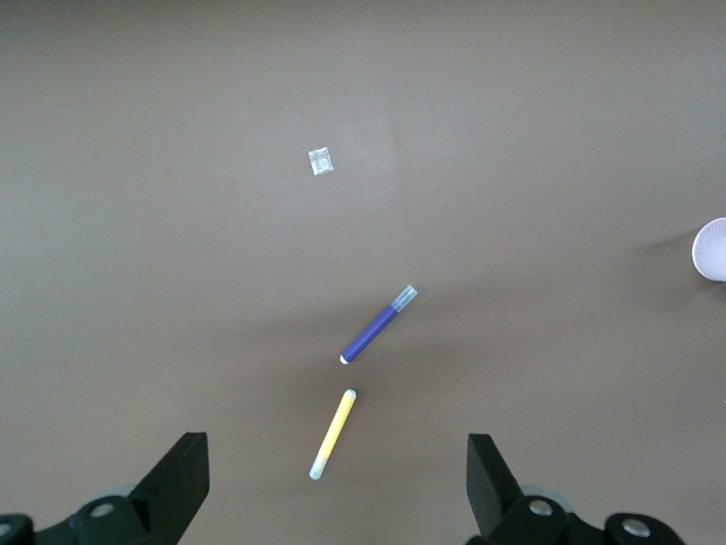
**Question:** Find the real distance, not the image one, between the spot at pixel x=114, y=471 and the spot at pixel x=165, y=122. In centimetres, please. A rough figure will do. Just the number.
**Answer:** 47

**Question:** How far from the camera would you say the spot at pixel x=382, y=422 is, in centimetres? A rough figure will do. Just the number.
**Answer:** 59

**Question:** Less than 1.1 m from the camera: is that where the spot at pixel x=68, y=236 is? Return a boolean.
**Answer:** True

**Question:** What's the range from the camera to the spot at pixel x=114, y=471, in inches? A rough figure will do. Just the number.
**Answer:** 23

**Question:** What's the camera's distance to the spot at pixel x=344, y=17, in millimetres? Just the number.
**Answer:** 518

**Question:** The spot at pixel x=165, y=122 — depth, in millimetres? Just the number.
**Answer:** 533

